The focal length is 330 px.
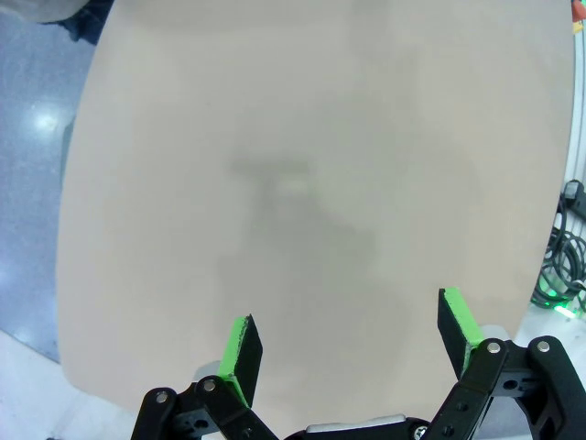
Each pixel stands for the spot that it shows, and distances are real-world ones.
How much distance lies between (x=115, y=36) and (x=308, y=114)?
0.244 m

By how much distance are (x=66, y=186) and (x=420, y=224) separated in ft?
1.319

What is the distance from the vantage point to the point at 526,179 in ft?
1.046

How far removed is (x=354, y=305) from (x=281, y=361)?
10.4 centimetres

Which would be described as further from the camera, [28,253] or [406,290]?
[28,253]

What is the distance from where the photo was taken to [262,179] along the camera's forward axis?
32.0cm

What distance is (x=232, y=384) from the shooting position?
0.099 meters

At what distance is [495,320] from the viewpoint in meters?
0.348

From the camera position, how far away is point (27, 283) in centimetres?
123.9

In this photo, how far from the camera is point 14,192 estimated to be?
1164 mm

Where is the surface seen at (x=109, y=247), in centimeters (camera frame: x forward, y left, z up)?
(33.0, 21.3, -1.3)

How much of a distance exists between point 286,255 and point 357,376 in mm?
168

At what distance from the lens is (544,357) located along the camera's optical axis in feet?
0.253

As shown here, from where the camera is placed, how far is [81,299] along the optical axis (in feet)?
1.117

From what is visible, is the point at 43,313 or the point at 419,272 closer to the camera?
the point at 419,272

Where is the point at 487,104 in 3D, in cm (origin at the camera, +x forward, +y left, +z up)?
(30.7, -20.9, 14.5)

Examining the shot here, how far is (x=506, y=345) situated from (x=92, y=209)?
386 mm

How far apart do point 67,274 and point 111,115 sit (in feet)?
0.647

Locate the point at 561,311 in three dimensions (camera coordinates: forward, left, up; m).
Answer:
(0.414, -0.432, -0.124)

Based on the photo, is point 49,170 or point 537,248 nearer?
point 537,248

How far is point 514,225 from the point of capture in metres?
0.328
